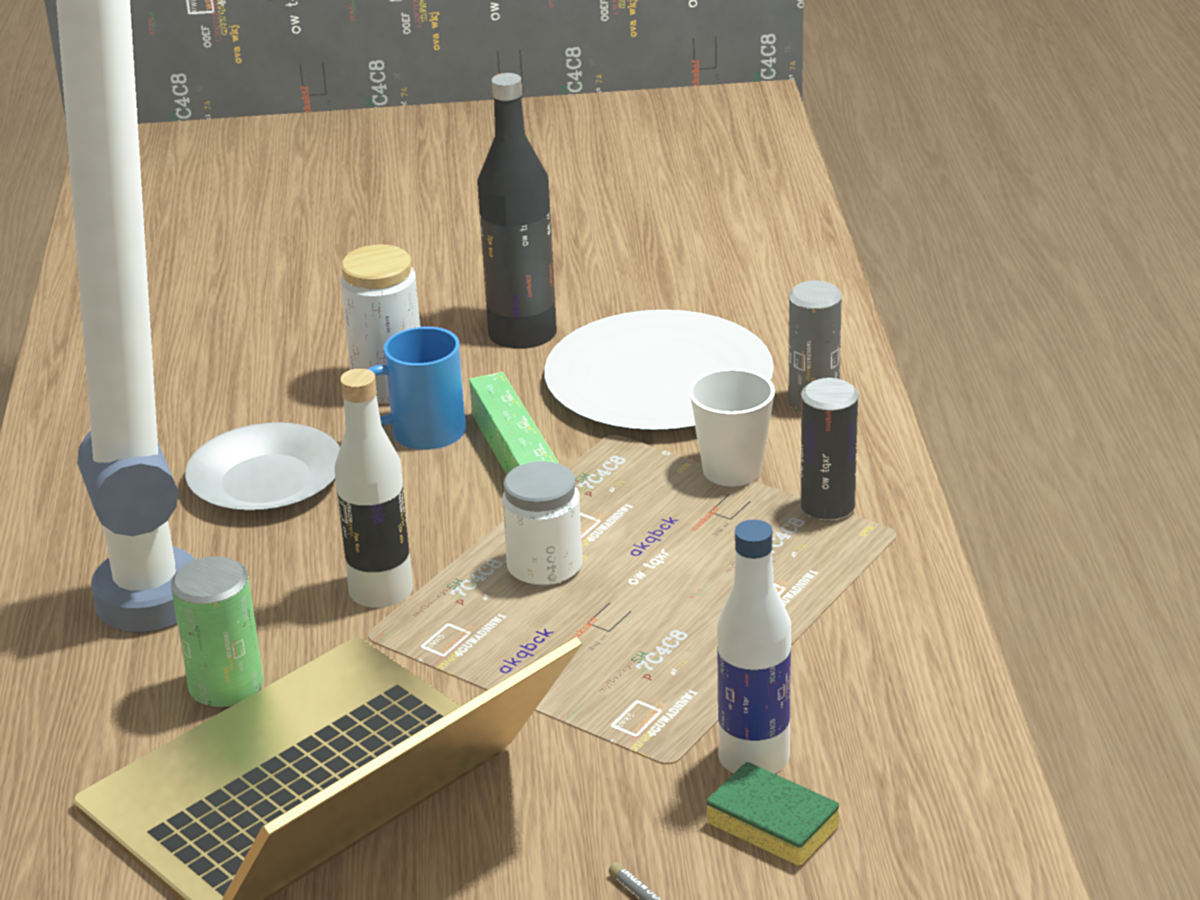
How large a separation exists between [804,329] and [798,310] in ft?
0.069

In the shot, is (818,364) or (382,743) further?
(818,364)

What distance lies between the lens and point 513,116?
7.965 ft

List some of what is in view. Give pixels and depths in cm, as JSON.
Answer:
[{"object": "can", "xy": [828, 449], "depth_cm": 220.7}, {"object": "laptop", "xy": [294, 755], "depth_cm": 198.1}]

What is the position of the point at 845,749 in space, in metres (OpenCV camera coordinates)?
(0.207, 0.253, 1.980)

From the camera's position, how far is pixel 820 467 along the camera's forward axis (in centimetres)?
222.0

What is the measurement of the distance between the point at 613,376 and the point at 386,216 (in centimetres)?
47.9

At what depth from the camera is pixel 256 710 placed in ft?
6.673

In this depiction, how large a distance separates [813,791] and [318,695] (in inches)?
17.64

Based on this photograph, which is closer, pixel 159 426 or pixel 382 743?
pixel 382 743

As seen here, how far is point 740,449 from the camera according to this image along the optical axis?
2.283m

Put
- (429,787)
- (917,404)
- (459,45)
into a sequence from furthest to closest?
(917,404)
(459,45)
(429,787)

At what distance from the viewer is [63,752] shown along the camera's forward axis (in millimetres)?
2015

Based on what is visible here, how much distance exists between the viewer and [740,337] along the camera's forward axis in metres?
2.524

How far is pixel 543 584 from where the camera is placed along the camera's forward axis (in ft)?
7.156

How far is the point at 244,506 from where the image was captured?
2288 mm

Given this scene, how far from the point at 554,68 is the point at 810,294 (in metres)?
0.840

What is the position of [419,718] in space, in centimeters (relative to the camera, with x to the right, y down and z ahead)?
(-15.5, 23.0, 201.6)
